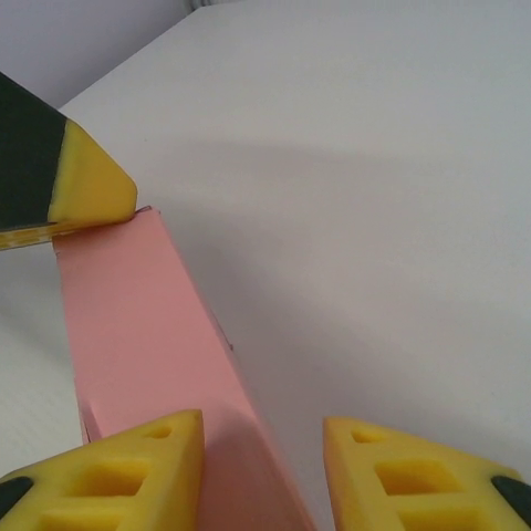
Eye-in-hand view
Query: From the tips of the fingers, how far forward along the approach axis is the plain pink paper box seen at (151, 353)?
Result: 4 cm along the approach axis.
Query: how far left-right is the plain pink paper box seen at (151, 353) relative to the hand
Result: That's 3 cm to the left.
